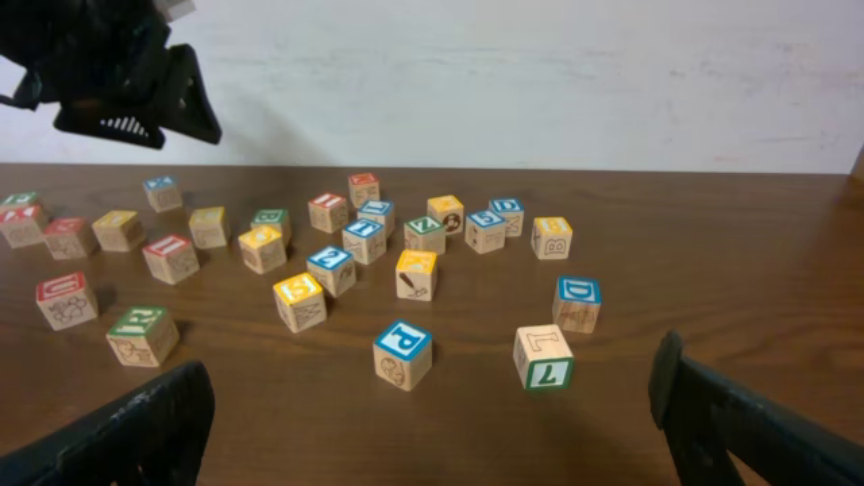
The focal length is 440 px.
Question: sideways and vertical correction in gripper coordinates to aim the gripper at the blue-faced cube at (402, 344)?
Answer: Left: 0.017 meters; down: 0.110 meters

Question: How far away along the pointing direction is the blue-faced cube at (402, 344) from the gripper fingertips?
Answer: 0.162 meters

